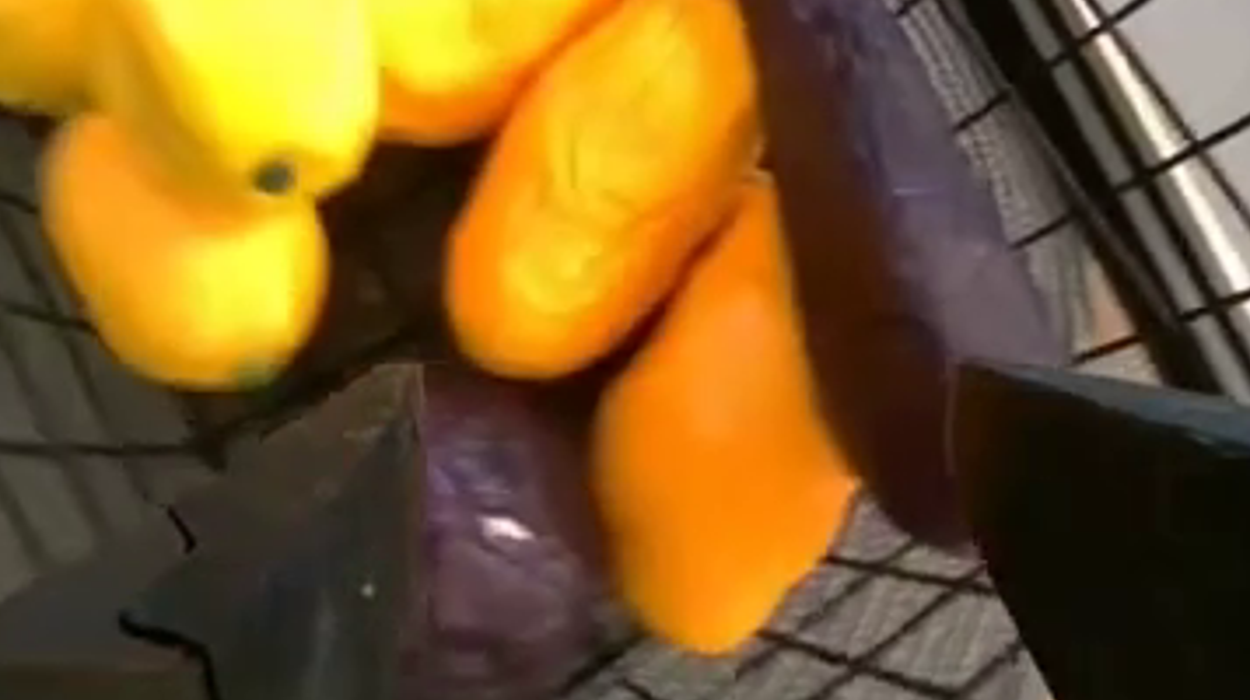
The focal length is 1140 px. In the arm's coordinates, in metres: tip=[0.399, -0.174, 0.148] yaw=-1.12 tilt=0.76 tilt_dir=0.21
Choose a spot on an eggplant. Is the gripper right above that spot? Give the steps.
Eggplant: pixel (509, 558)
Spot straight below the gripper: (527, 520)
Error right in the picture ≈ -0.003 m
Error up in the picture ≈ -0.006 m
Picture right, in the arm's axes = (cos(yaw), sin(yaw)) = (cos(-1.12), sin(-1.12)) = (0.436, -0.900)
Picture up, in the arm's axes = (-sin(yaw), cos(yaw)) = (0.900, 0.436)
Move = error right · picture right + error up · picture up = -0.003 · (0.436, -0.900) + (-0.006) · (0.900, 0.436) = (-0.007, 0.000) m
Target = tip + move = (0.399, -0.174) + (-0.007, 0.000) = (0.392, -0.174) m
Length of the move = √((-0.007)² + 0.000²) = 0.007 m
Lined up (within 0.02 m)? 0.007 < 0.02, so yes
